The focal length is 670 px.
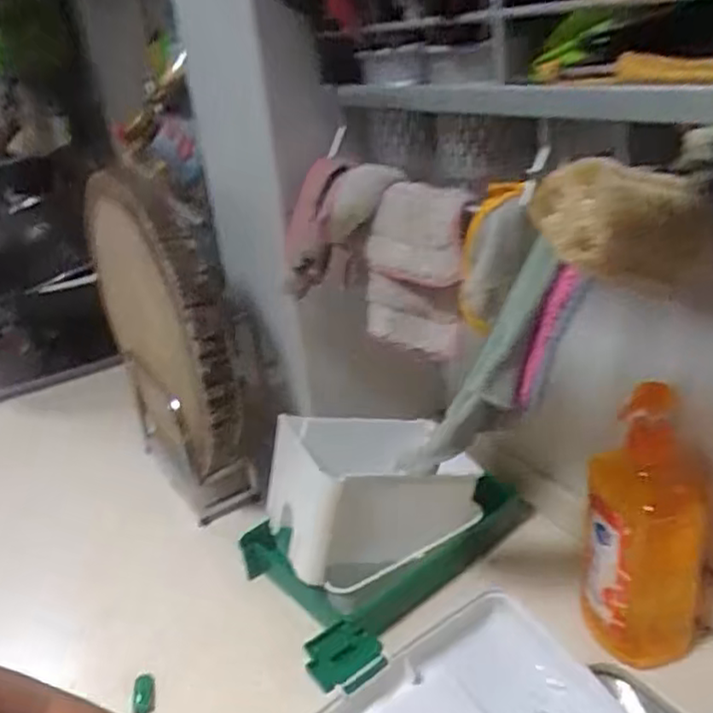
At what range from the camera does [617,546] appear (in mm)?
546

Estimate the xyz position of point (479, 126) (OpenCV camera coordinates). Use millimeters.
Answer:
(92, -172, 503)

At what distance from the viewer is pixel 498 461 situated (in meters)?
0.766

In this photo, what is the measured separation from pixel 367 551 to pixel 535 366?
0.306 meters

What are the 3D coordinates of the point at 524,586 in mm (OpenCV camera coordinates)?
(171, 233, 680)

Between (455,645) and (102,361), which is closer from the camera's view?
(455,645)

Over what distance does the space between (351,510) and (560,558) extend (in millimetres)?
237

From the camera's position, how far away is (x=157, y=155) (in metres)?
0.951

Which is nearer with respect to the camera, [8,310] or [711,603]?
[711,603]

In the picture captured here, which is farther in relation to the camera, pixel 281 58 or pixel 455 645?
pixel 281 58

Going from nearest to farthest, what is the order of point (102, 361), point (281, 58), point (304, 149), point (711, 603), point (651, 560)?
point (651, 560) < point (711, 603) < point (281, 58) < point (304, 149) < point (102, 361)

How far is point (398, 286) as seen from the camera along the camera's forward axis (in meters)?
0.577

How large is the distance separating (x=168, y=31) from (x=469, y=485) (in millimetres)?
724

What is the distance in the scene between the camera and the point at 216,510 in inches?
32.73

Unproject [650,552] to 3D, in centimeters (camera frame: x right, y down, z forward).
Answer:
(23.5, 15.7, 53.7)

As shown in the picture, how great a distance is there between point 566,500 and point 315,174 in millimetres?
444

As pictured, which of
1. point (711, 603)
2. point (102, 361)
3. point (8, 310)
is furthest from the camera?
point (8, 310)

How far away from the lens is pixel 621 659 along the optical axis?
1.911 ft

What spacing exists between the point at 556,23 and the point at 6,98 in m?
1.871

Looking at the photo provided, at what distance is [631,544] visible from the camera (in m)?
0.534

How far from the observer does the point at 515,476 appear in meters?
0.768

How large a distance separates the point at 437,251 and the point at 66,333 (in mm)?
920

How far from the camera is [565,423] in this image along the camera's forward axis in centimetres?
69.3
